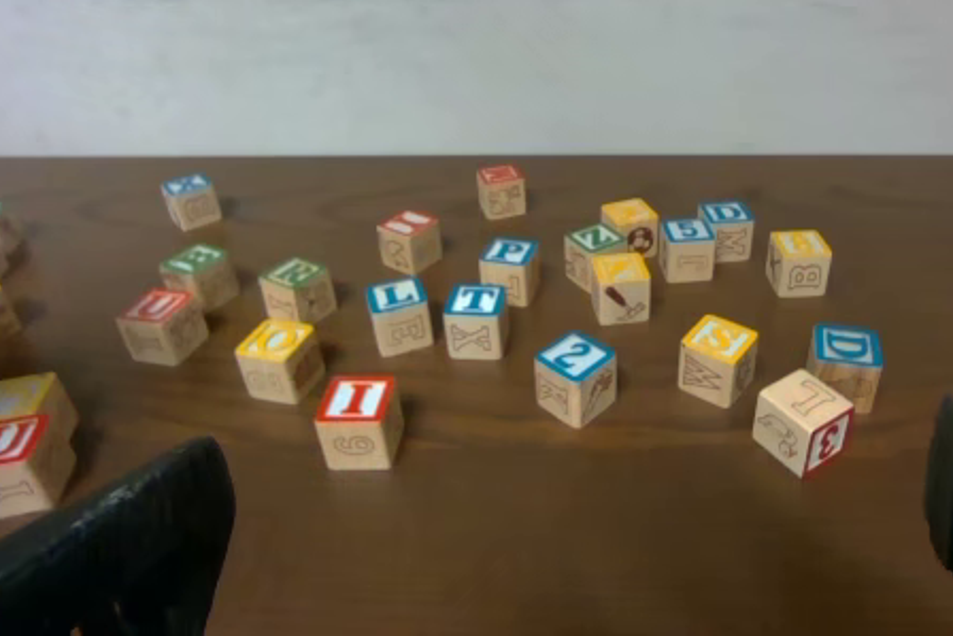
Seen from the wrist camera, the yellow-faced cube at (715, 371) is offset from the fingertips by 3 in right.
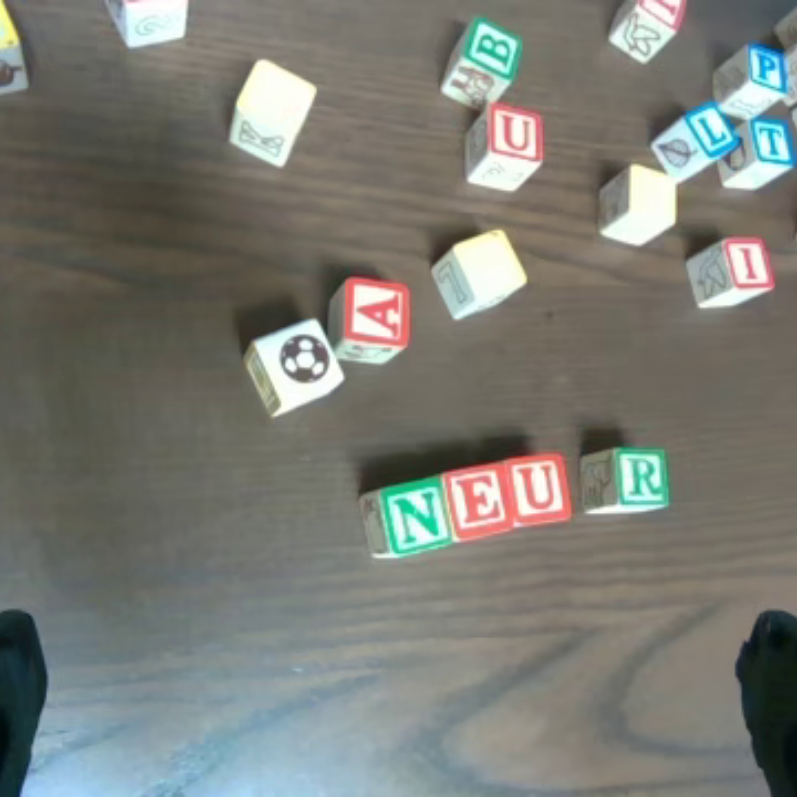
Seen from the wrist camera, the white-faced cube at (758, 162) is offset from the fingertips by 9 in right.
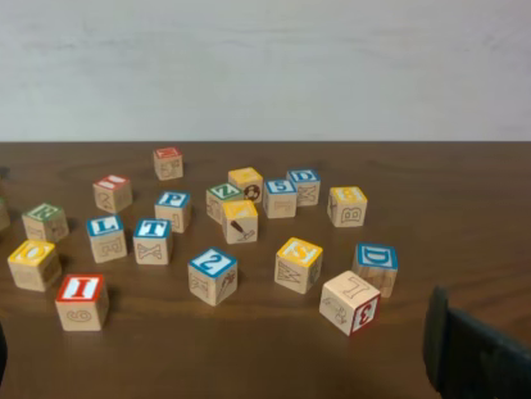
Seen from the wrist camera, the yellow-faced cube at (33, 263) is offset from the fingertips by 6 in left.
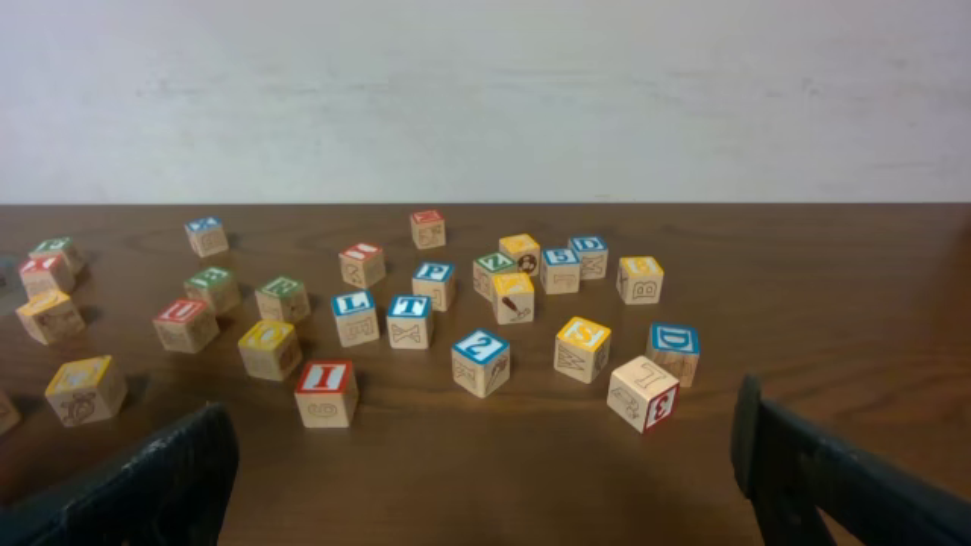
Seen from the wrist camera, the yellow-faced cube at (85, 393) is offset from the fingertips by 10 in left.
